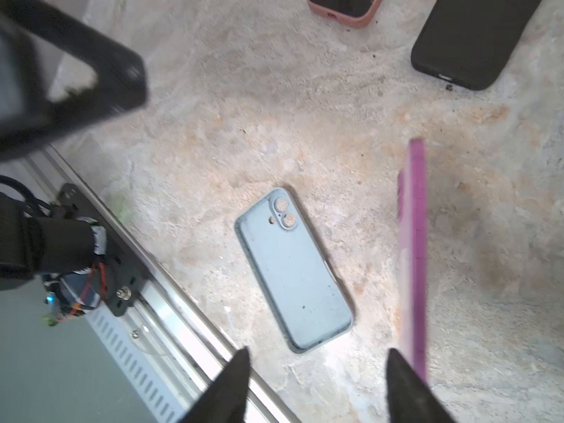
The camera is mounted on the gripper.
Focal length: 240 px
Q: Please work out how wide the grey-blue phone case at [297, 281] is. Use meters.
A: Around 0.075 m, I'd say.
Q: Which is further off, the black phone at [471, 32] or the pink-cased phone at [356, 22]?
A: The pink-cased phone is more distant.
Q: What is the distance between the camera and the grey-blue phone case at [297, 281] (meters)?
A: Estimated at 0.243 m.
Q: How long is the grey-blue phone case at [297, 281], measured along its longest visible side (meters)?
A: Estimated 0.151 m.
